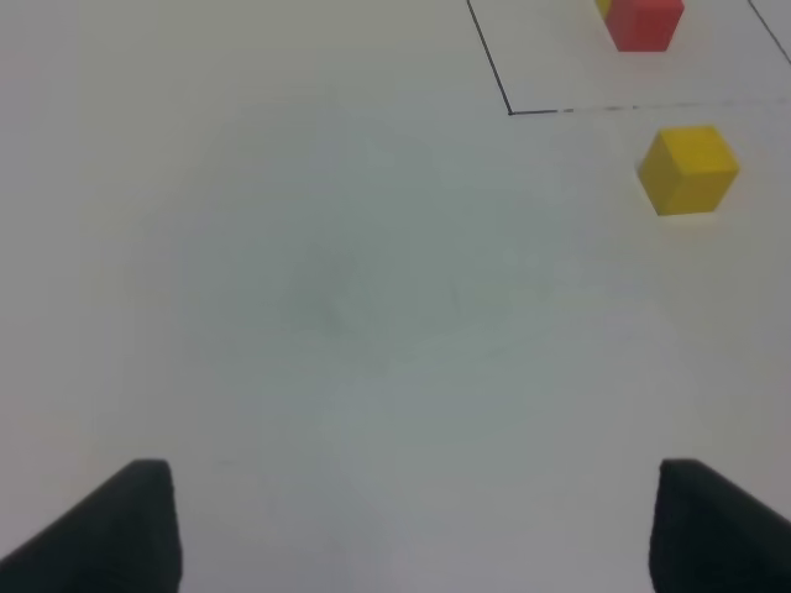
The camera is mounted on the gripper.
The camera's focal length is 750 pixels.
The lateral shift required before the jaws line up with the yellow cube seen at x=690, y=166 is 17.4 cm right.
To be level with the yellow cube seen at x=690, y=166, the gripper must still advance 35.3 cm.
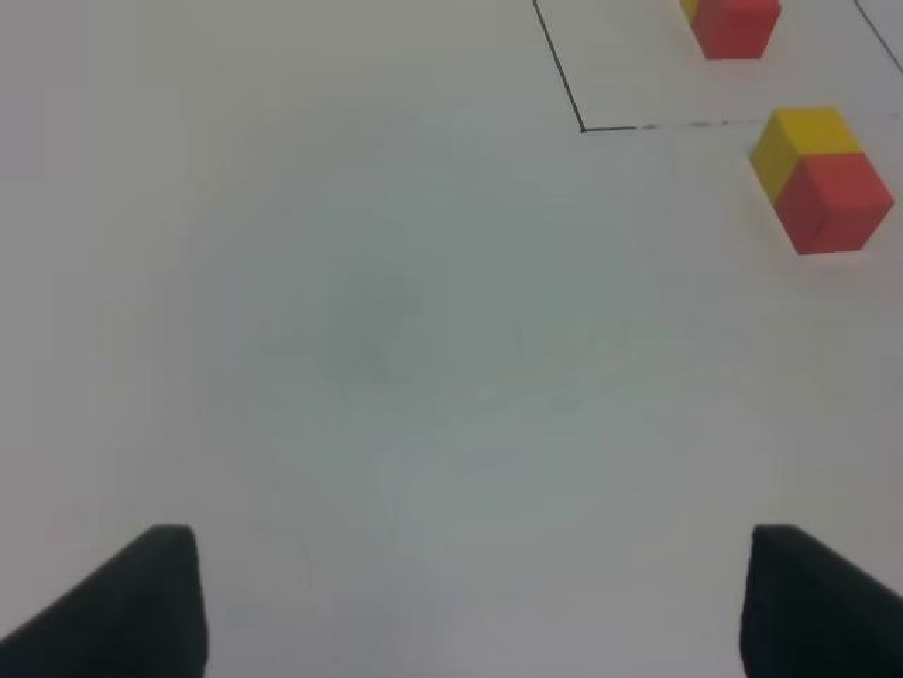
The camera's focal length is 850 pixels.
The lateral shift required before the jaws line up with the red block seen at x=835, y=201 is 19.9 cm right.
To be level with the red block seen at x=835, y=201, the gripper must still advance 35.0 cm.
